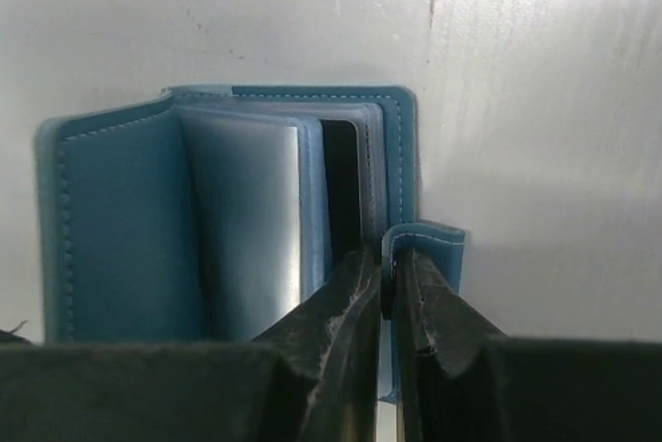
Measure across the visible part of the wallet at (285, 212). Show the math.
Real span ≈ 9.2 cm
Edges: (41, 215), (417, 211)
Span in the image = √((417 - 41)² + (215 - 211)²) = 376 px
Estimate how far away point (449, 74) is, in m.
0.14
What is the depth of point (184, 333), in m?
0.16
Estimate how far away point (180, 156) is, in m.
0.15
